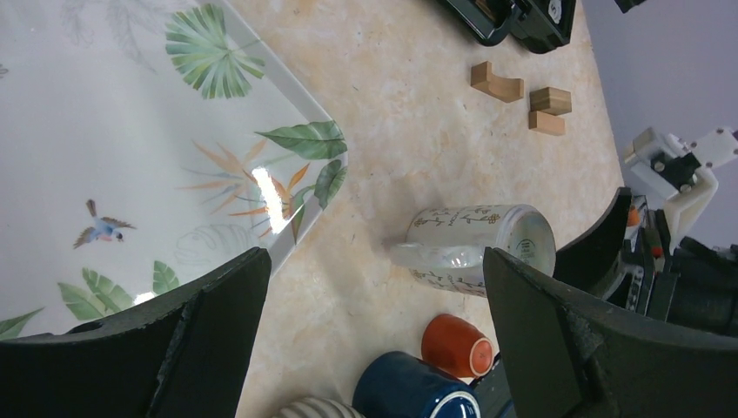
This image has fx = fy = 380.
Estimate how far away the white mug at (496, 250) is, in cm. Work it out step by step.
Physical span ≈ 15.3 cm
Endpoints: (390, 253), (555, 249)
Apparent span = √((555 - 390)² + (253 - 249)²) = 165 px
Distance = focal length × physical span / apparent span = 380 × 15.3 / 165 = 35.2 cm
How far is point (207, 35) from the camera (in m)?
0.283
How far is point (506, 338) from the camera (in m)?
0.123
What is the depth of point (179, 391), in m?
0.082
